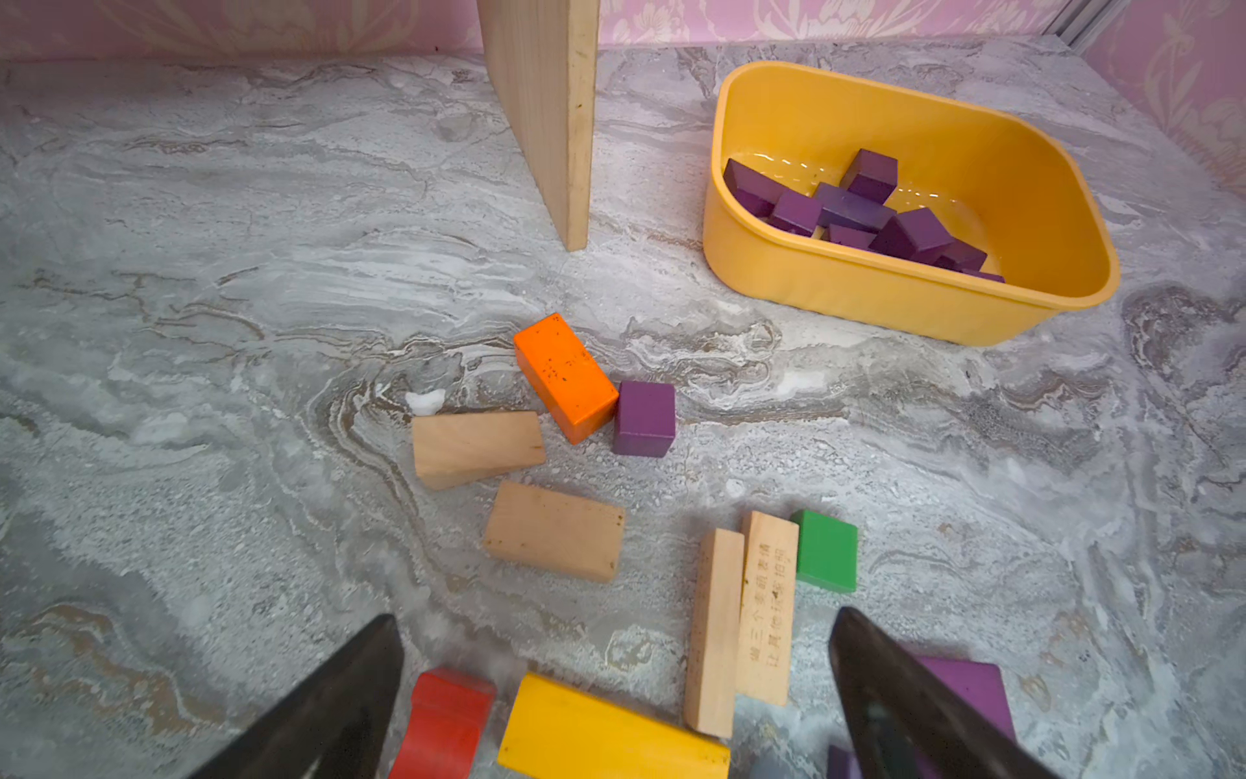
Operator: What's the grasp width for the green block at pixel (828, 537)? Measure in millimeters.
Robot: Close to 31 millimeters.
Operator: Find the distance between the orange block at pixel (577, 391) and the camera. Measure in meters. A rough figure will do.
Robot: It's 0.22 meters away.
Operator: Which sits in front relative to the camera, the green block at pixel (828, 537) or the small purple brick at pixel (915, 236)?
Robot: The green block sits closer.
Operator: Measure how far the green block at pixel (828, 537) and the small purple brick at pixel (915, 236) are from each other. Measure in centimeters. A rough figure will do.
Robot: Estimated: 19 centimeters.
